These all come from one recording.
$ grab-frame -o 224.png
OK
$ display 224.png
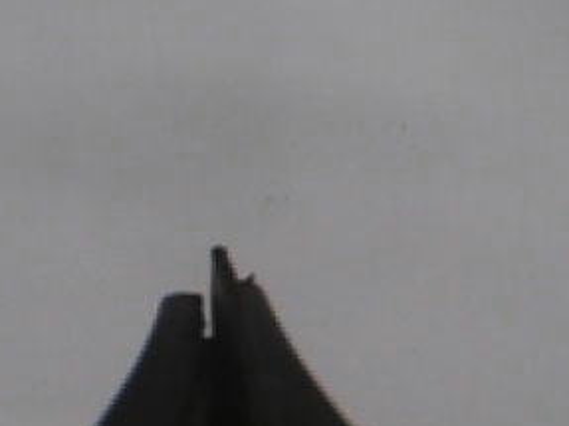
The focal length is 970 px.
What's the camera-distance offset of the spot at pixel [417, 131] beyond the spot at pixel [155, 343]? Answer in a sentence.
Behind the spot at pixel [155, 343], at a greater camera distance, sits the spot at pixel [417, 131], by 258 mm.

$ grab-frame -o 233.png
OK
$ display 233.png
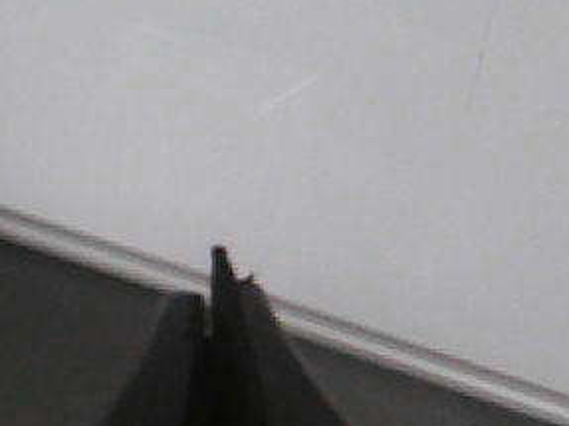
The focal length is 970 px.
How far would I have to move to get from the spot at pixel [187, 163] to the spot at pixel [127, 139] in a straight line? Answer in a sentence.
The direct distance between the spot at pixel [187, 163] and the spot at pixel [127, 139] works out to 30 mm.

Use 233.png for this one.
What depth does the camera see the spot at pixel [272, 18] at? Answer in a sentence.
From where the picture was taken, the spot at pixel [272, 18] is about 401 mm away.

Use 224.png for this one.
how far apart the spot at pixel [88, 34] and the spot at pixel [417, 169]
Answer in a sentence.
The real-world distance between the spot at pixel [88, 34] and the spot at pixel [417, 169] is approximately 129 mm.

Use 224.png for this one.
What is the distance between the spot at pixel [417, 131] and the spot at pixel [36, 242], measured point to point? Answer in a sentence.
In the real scene, the spot at pixel [417, 131] and the spot at pixel [36, 242] are separated by 148 mm, point to point.

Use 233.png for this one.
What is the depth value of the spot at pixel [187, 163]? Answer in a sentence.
Relative to the camera, the spot at pixel [187, 163] sits at a depth of 454 mm.

